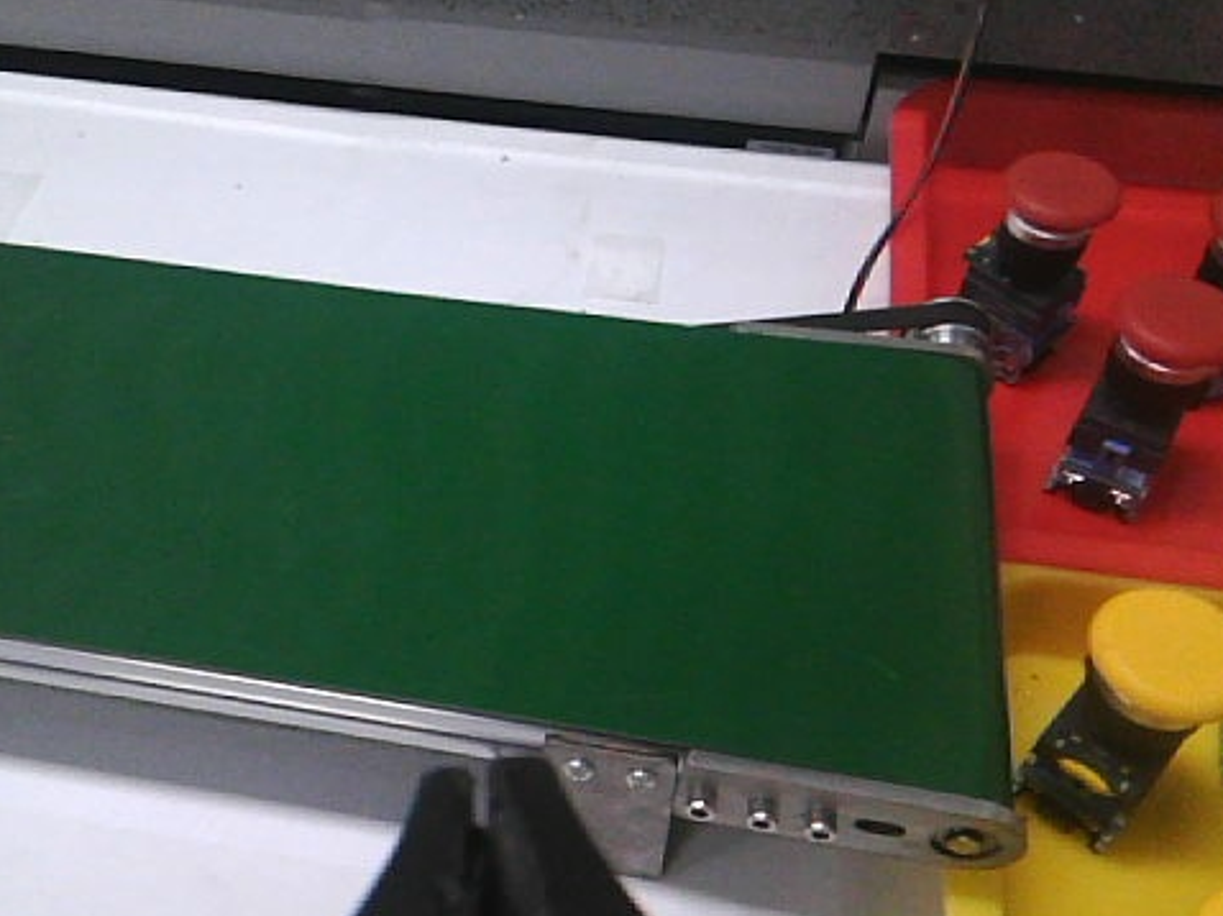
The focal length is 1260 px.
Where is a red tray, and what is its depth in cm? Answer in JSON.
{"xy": [1219, 523], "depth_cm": 42.7}
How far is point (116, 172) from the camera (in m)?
0.572
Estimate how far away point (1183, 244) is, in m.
0.515
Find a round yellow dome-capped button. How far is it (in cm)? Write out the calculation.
Location: (1175, 661)
Endpoints: (1140, 589), (1205, 720)
Size in the image = √((1205 − 1140)² + (720 − 589)²) = 146 px
Actual size ≈ 3.5 cm
Depth = focal length × actual size ÷ size in the image = 1260 × 3.5 ÷ 146 = 30.2 cm
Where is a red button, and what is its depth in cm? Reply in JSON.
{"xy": [1060, 190], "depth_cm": 41.9}
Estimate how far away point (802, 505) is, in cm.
35.1
